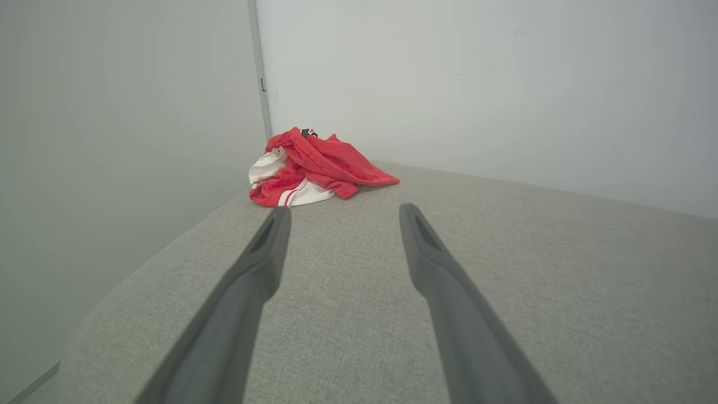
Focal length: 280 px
Question: Estimate how far from the lens pixel (377, 325) is.
Answer: 23.4 centimetres.

Question: what depth is pixel (280, 385) at
Answer: 19.8 centimetres.

Question: How far is pixel (547, 284) from pixel (584, 278)?
Answer: 4.5 centimetres.

Question: Is pixel (607, 292) nearer than 50 centimetres to the camera or not? Answer yes or no.
Answer: Yes.

Question: delta depth pixel (74, 137) vs pixel (547, 284)?
Answer: 15.6 centimetres.

Question: Report the depth value at pixel (584, 278).
Answer: 26.9 centimetres.

